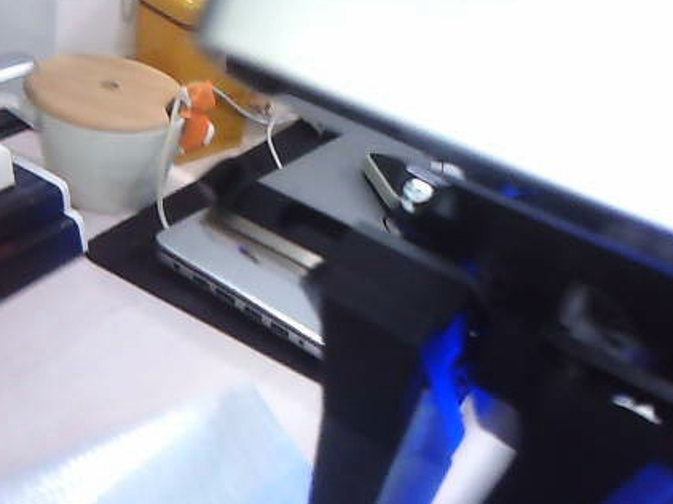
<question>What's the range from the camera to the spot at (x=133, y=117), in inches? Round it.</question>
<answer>Roughly 19 inches from the viewpoint.</answer>
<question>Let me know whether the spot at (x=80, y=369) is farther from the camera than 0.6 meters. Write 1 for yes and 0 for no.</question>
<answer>0</answer>
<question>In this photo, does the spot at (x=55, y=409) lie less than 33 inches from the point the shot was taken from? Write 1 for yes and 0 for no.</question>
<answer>1</answer>
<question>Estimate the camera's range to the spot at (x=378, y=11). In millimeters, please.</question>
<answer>Its depth is about 65 millimeters.</answer>
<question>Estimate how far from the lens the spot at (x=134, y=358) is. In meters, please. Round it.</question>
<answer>Looks like 0.43 meters.</answer>
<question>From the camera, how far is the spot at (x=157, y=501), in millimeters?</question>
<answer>Somewhere near 354 millimeters.</answer>
